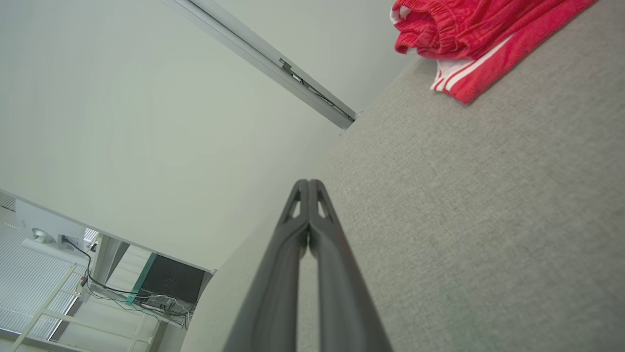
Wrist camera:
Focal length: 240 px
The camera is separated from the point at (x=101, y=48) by 58.7 cm.
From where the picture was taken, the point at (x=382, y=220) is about 21.9 cm away.
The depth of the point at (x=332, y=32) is 57.1 cm.
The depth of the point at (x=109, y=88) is 64.6 cm.
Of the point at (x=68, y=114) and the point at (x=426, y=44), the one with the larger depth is the point at (x=68, y=114).
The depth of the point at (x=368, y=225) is 23.1 cm.
